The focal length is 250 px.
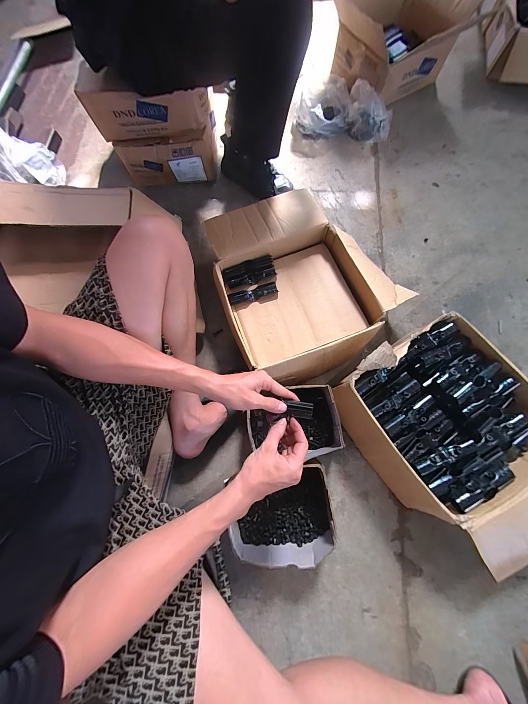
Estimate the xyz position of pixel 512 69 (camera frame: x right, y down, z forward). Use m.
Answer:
(0.878, -1.004, 0.818)

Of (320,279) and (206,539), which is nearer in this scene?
(206,539)

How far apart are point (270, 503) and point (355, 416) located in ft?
0.902

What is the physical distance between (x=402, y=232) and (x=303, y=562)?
0.884 meters

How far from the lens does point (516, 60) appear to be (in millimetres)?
802

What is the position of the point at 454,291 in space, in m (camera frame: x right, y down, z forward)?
(0.548, -0.181, 0.717)

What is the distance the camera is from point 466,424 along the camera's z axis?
557 mm

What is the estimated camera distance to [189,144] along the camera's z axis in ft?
2.290

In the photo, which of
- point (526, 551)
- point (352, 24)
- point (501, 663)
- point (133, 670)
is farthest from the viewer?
point (352, 24)

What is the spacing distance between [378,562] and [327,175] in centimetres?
107.8

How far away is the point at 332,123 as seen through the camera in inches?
31.86

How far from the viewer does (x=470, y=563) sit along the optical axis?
0.571 m

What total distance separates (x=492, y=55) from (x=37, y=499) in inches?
72.10

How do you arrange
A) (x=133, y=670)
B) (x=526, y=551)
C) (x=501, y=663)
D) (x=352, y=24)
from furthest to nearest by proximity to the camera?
1. (x=352, y=24)
2. (x=501, y=663)
3. (x=526, y=551)
4. (x=133, y=670)

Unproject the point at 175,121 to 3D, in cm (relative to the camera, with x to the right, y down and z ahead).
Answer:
(-24.8, -65.6, 65.9)

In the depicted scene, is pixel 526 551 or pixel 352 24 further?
pixel 352 24

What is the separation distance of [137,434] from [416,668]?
2.259 feet

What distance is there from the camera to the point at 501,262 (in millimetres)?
727

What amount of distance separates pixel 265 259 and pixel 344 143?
623 mm

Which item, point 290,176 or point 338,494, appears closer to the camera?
point 338,494

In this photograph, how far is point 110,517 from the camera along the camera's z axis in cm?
37.3

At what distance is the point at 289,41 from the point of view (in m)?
0.421

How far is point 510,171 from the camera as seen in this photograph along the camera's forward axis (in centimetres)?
79.5
